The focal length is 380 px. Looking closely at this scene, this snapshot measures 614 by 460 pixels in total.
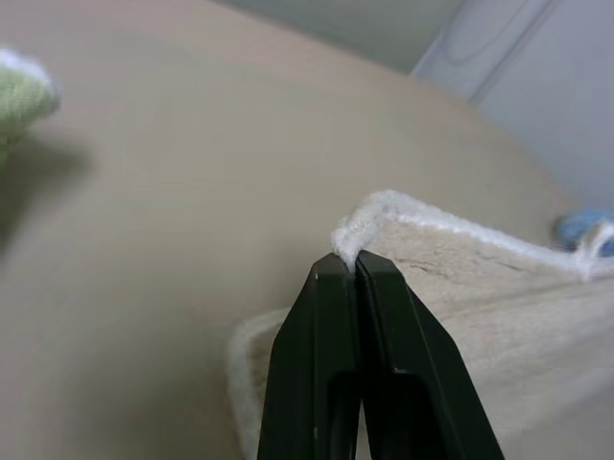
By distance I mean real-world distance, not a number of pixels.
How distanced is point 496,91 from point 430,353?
99.6cm

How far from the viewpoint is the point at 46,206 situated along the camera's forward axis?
0.621 ft

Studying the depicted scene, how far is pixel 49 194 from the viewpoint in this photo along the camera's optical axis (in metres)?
0.195

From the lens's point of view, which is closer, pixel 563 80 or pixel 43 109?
pixel 43 109

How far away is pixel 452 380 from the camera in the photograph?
6.1cm

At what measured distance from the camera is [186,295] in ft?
0.602

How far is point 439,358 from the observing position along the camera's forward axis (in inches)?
2.50

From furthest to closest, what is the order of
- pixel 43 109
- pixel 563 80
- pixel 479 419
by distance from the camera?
1. pixel 563 80
2. pixel 43 109
3. pixel 479 419

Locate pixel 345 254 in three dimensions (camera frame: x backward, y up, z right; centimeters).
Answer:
(-9.0, -0.6, 0.9)

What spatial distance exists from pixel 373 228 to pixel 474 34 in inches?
40.24

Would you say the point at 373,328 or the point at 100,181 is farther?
the point at 100,181

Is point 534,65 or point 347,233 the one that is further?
point 534,65

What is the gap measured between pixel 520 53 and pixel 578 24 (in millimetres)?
113

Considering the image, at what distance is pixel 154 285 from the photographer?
0.182m

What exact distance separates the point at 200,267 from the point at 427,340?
0.503 ft

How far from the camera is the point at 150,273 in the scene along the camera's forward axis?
7.29 inches

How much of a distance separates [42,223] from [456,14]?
105.7 cm

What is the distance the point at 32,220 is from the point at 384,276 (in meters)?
0.181

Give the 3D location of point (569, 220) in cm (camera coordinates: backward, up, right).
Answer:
(-41.7, 1.2, 29.2)

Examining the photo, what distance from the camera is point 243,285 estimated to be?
20.0cm

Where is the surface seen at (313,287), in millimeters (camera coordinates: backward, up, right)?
(-75, -11, 1)

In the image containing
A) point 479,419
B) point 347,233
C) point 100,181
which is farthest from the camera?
point 100,181

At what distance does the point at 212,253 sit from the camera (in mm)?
208
